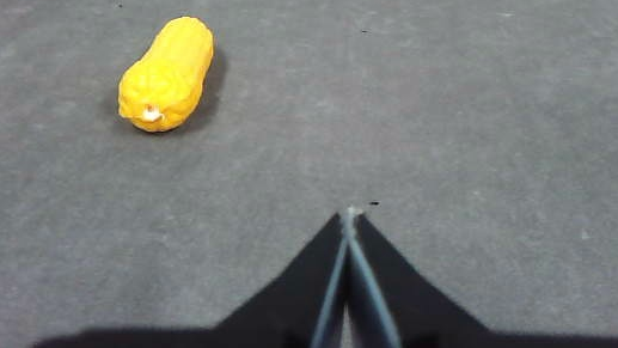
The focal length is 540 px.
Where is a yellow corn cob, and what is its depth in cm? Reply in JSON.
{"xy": [160, 87], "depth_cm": 32.1}
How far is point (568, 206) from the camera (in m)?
0.33
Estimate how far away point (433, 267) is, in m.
0.28
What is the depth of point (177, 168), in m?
0.32
